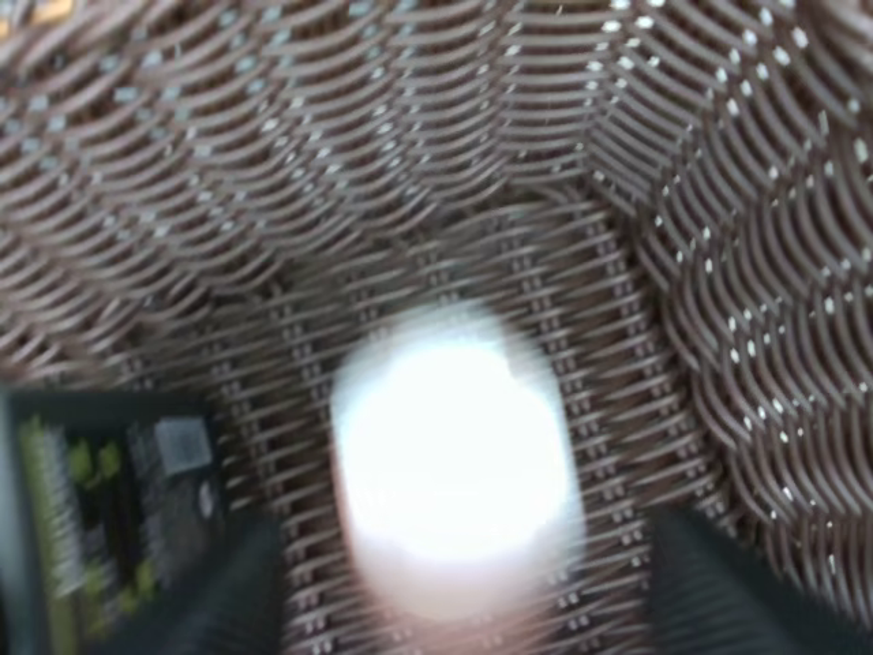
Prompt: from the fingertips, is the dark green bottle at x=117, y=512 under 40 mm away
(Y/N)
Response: N

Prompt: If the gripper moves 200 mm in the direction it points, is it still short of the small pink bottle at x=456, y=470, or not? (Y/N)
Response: N

